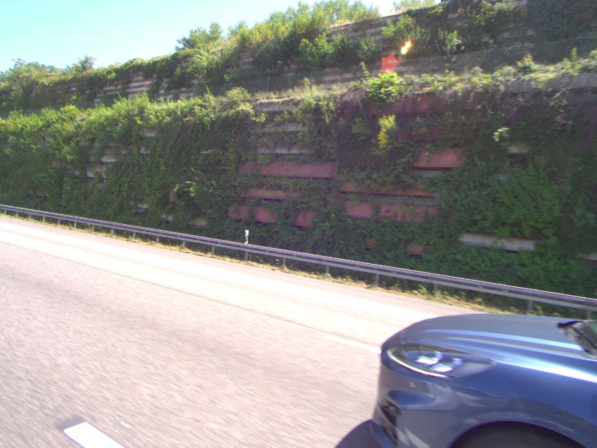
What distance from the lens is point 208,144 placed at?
893 inches

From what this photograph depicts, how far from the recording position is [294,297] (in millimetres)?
8735

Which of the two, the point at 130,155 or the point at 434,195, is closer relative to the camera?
the point at 434,195

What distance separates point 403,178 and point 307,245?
525 centimetres

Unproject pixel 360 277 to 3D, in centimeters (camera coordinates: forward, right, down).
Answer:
(1549, 263, 220)

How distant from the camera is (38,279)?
7136 mm

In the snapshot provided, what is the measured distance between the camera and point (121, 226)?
66.5 feet

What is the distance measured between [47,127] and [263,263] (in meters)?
29.2

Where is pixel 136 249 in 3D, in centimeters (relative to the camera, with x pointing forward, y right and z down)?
(1586, -704, 106)

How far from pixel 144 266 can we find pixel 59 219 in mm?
16898

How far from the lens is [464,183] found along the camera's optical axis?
14736 mm

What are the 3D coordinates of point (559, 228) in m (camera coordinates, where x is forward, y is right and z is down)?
(13.07, 9.21, 0.17)

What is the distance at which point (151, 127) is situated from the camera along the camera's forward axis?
2574 centimetres

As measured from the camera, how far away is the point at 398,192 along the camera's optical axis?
16.5 metres

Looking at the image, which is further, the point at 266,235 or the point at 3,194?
the point at 3,194

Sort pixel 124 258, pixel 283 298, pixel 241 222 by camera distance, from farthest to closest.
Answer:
pixel 241 222, pixel 124 258, pixel 283 298

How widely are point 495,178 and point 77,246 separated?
16172mm

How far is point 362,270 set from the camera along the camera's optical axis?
1311cm

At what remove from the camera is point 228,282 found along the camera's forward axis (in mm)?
9828

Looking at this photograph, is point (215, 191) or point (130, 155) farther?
point (130, 155)

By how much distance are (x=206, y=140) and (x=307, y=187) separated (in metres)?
8.25

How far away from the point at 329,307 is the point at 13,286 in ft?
19.7

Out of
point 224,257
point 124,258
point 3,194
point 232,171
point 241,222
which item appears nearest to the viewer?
point 124,258
